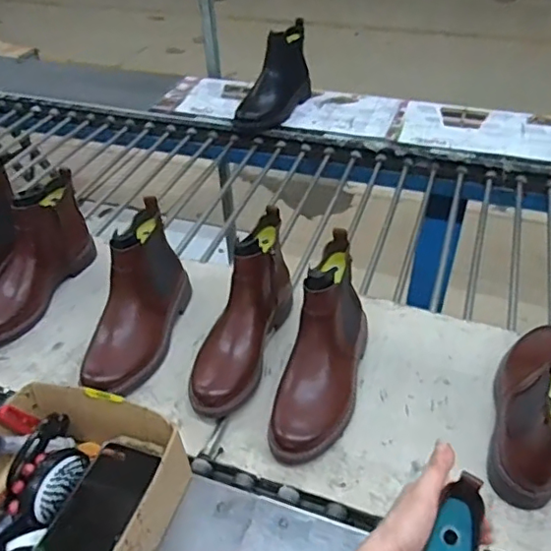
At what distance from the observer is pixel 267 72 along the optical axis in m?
1.279

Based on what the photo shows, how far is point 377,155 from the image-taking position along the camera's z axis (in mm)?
1207

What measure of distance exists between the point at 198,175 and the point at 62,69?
0.552 metres

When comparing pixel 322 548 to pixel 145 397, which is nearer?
pixel 322 548

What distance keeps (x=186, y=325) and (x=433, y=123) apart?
2.437 ft

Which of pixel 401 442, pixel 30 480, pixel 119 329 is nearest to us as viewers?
pixel 30 480

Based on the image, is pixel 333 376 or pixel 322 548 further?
pixel 333 376

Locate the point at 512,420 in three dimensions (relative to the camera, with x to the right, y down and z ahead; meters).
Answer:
(0.269, 0.165, 0.643)

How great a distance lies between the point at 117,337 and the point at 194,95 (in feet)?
2.706

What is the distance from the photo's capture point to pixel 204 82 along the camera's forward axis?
4.903 ft

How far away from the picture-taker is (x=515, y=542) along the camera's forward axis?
62.1cm

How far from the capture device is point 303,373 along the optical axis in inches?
28.31

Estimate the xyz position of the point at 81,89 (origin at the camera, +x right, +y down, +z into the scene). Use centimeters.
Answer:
(-50.9, -48.9, 148.6)

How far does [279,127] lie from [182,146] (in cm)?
24.4

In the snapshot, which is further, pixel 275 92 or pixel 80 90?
pixel 80 90

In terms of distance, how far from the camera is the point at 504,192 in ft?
3.755

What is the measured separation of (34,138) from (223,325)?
0.980 m

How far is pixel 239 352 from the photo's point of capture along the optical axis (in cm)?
75.6

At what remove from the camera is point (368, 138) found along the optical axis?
121.6cm

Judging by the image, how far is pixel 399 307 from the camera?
2.873 feet

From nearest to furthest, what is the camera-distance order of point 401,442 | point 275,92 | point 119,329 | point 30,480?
point 30,480
point 401,442
point 119,329
point 275,92

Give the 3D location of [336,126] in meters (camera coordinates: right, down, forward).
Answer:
(0.138, -0.335, 1.273)

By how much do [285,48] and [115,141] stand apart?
18.44 inches
